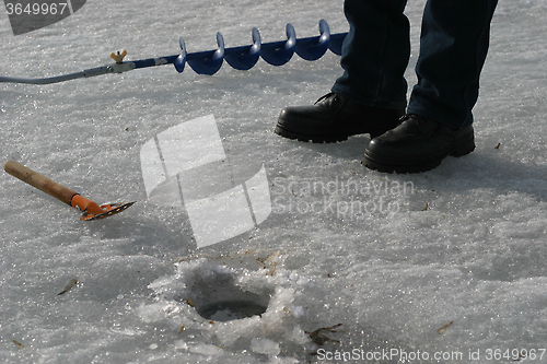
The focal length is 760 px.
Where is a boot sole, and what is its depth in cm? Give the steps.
Position in the image: (324, 138)
Edge pixels: (276, 133), (394, 126)
Span in the image = sqrt((394 - 276)**2 + (133 - 126)**2) = 118 px
Physical span ~ 28.3 cm
Depth = focal length * physical span / span in the image = 760 * 28.3 / 118 = 182.3 cm
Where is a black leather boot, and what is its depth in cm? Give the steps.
Position in the image: (335, 120)
Edge pixels: (277, 122), (404, 113)
Span in the image = sqrt((404 - 277)**2 + (122 - 113)**2) = 127 px
Physical span ~ 30.1 cm
Depth = focal length * physical span / span in the image = 760 * 30.1 / 127 = 180.1 cm
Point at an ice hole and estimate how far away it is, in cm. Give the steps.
Position in the image: (225, 296)
Edge pixels: (189, 289), (267, 305)
Span in the image = sqrt((267 - 189)**2 + (305 - 289)**2) = 80 px
Physical span ~ 13.8 cm
Depth = focal length * physical span / span in the image = 760 * 13.8 / 80 = 131.1 cm
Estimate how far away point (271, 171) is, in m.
1.660
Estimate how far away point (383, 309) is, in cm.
126.9
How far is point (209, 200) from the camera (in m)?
1.558
